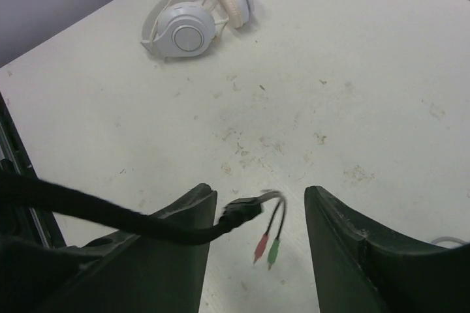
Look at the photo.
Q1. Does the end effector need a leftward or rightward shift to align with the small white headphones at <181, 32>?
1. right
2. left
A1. 2.

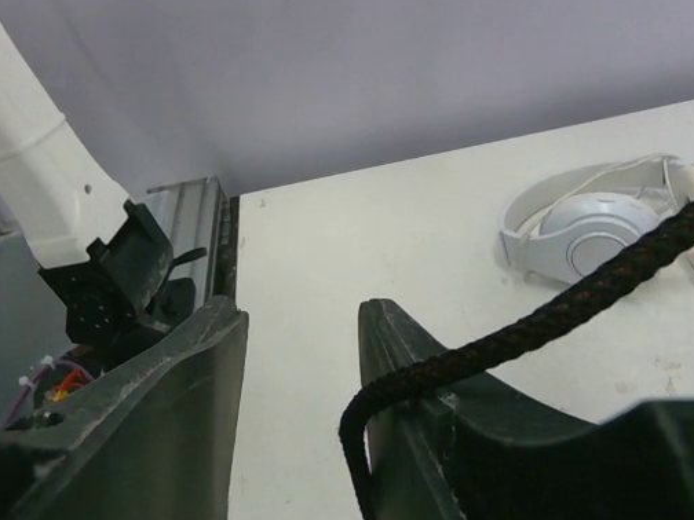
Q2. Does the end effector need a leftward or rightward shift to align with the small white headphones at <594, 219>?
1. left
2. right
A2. 2.

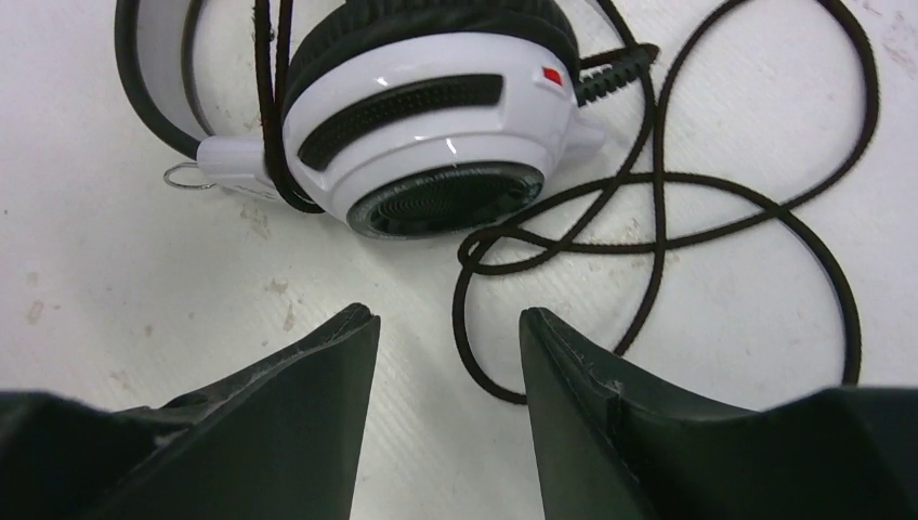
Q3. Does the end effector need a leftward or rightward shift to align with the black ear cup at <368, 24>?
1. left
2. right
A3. 1.

